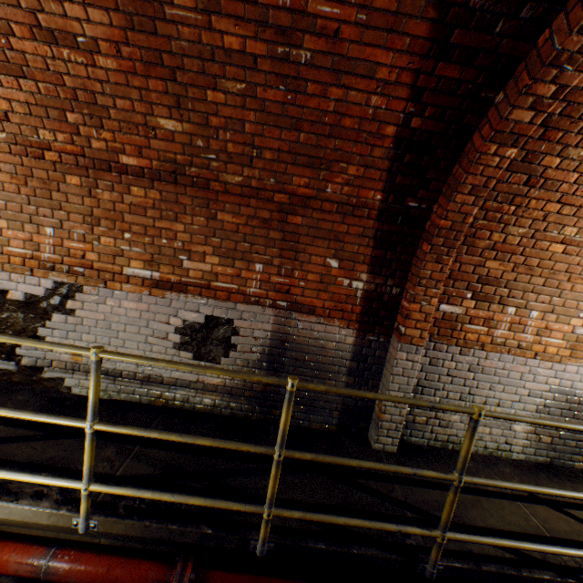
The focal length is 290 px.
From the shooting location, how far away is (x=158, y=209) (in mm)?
2951

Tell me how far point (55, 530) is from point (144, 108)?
348 cm

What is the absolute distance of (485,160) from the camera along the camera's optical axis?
2.30m

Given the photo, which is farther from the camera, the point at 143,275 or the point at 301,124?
the point at 143,275

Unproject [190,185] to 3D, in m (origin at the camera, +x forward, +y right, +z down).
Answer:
(2.83, -0.98, -1.03)

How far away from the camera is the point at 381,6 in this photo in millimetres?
1779

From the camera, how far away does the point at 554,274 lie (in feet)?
10.2

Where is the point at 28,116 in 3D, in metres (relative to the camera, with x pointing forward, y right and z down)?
(2.58, -2.32, -1.55)

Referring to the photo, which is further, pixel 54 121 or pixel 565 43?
pixel 54 121

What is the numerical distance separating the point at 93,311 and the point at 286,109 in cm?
286

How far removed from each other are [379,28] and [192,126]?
1583 mm

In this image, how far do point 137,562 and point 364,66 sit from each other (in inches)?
159

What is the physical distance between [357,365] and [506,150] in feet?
7.89

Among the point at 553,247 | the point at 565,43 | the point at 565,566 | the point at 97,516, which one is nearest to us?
the point at 565,43

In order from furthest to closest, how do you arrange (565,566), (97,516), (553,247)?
1. (553,247)
2. (565,566)
3. (97,516)

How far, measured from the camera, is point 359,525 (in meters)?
2.04

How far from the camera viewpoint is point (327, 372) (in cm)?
337

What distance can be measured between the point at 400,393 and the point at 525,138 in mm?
2520

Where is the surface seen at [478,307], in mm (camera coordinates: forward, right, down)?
(3223, 2070, 176)

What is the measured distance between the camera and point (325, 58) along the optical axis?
2062 mm

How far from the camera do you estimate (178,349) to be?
3.26 metres

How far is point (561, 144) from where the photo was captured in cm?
235
